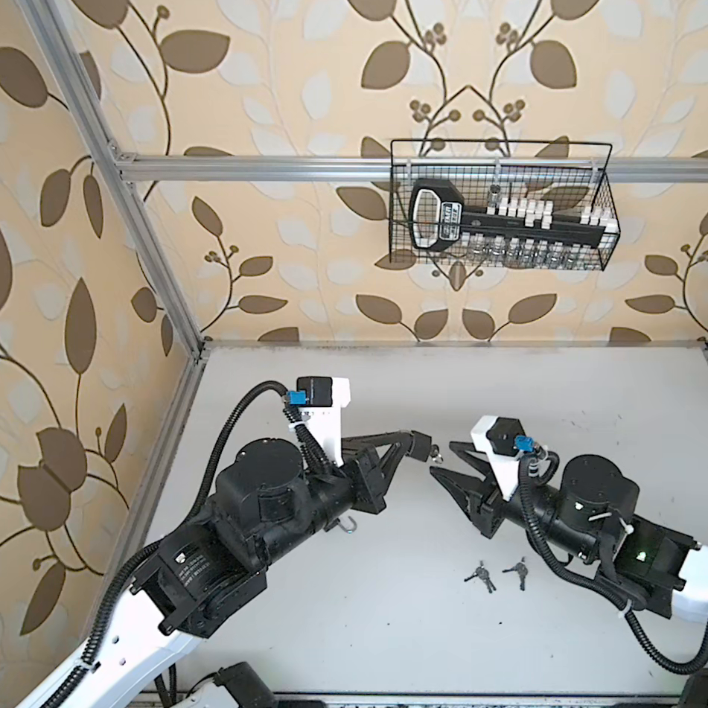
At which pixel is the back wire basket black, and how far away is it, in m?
(455, 205), 0.840 m
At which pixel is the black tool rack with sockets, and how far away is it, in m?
(508, 231), 0.866 m
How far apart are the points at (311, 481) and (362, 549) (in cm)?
45.4
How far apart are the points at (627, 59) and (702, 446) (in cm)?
68.9
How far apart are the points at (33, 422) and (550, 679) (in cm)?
83.3
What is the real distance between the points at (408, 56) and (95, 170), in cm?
55.6
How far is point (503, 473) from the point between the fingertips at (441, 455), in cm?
9.2
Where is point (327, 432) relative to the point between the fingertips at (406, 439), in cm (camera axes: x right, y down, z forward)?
-7.7, -1.3, -8.0
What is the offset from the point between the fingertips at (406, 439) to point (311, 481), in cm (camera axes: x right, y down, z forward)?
-8.6, 3.1, -11.3
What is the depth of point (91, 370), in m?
0.912
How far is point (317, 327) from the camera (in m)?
1.237
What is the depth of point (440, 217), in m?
0.859
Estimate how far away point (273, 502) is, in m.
0.450
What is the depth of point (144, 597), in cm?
44.6
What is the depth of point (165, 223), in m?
1.048
